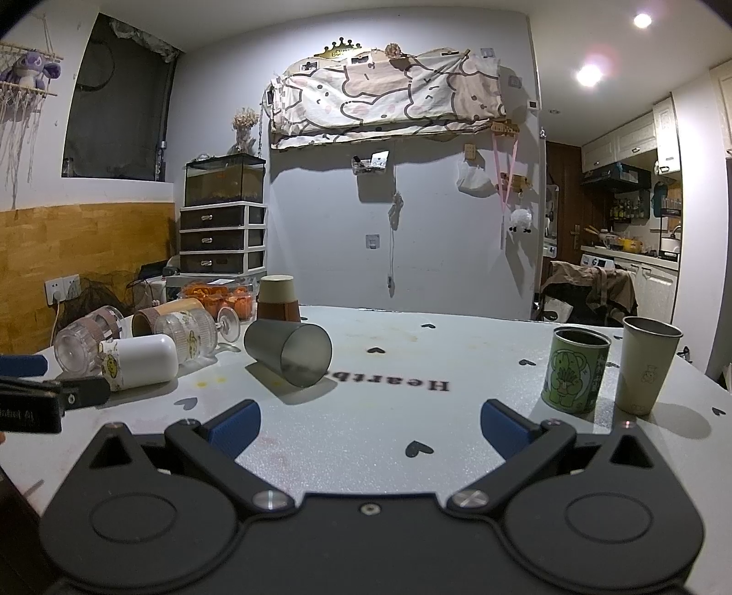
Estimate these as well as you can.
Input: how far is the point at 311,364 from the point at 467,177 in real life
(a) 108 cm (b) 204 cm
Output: a
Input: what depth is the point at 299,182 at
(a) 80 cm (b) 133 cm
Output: b
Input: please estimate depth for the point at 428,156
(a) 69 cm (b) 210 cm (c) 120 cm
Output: c
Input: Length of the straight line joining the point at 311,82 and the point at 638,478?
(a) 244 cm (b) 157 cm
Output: b
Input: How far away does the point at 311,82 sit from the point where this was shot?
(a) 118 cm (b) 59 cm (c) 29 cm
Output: a
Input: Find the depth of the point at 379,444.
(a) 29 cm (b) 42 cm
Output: a
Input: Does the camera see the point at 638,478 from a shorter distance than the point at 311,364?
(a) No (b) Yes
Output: b
